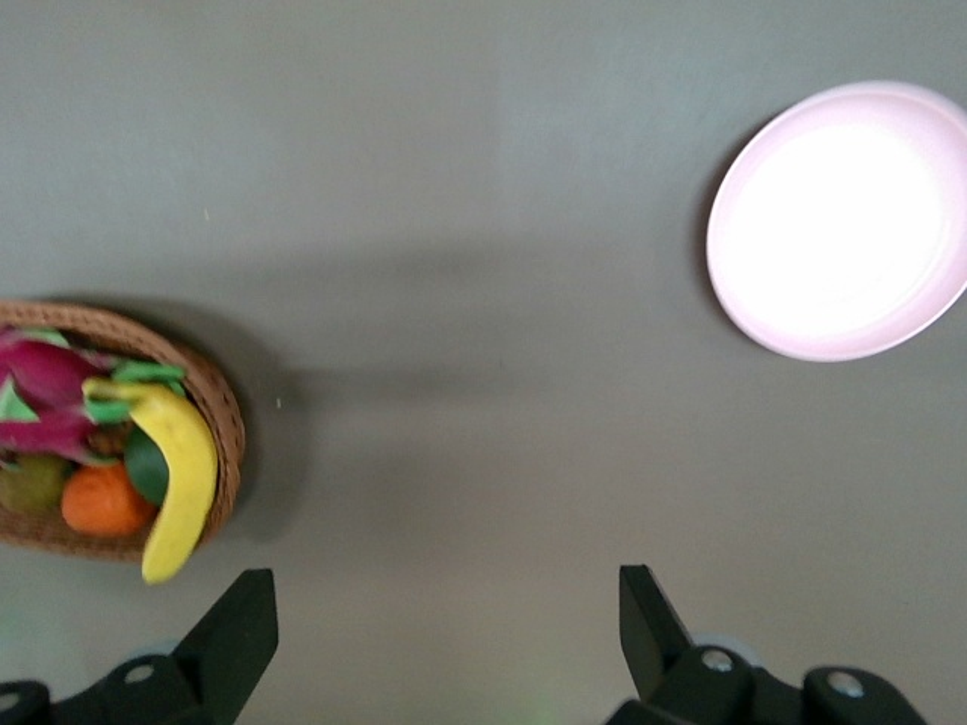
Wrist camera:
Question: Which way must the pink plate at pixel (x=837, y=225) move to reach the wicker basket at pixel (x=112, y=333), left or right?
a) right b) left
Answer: b

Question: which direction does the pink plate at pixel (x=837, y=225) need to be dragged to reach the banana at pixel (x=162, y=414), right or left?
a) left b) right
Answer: a

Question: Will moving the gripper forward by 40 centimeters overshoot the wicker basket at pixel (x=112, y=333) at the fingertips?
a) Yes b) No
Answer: a

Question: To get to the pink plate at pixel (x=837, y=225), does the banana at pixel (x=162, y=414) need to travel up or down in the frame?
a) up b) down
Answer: a

